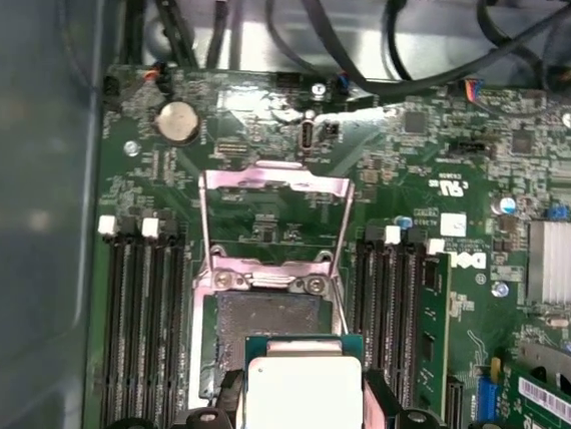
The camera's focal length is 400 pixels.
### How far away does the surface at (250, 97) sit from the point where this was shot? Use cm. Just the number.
20.7

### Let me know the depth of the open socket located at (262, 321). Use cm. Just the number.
20.0

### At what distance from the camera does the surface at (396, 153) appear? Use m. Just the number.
0.209

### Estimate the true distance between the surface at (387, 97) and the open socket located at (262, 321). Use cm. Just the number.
13.3

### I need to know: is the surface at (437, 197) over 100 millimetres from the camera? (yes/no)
yes

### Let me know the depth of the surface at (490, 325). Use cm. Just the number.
20.7

